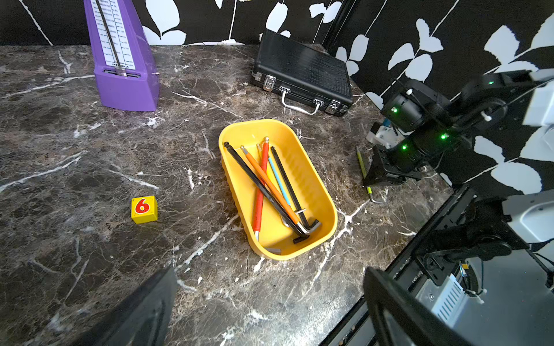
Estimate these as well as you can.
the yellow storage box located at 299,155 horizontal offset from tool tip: Right by 5 centimeters.
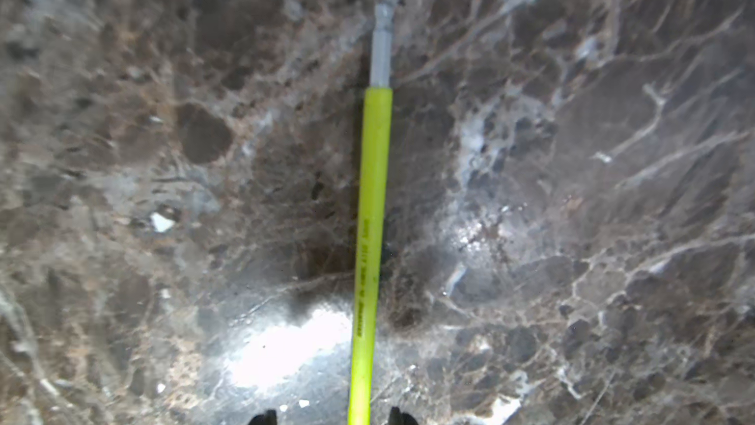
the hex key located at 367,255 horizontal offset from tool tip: Right by 1 centimeter.
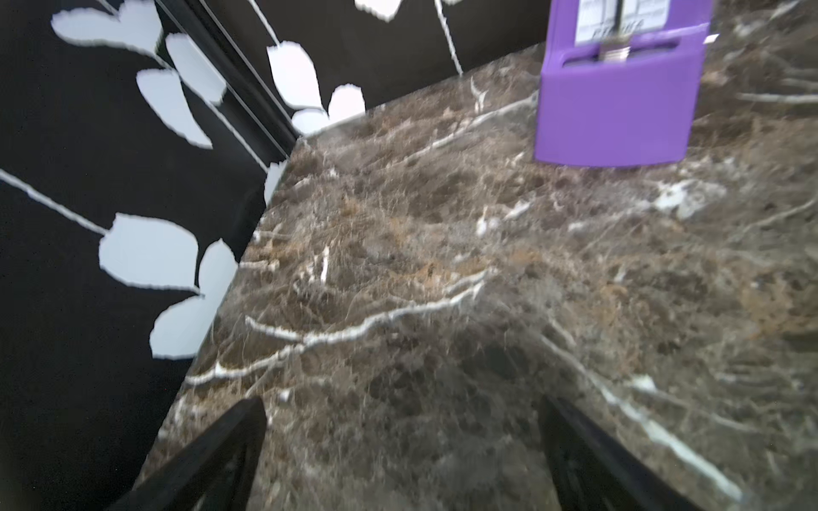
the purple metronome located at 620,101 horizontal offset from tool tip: Right by 14 centimeters.
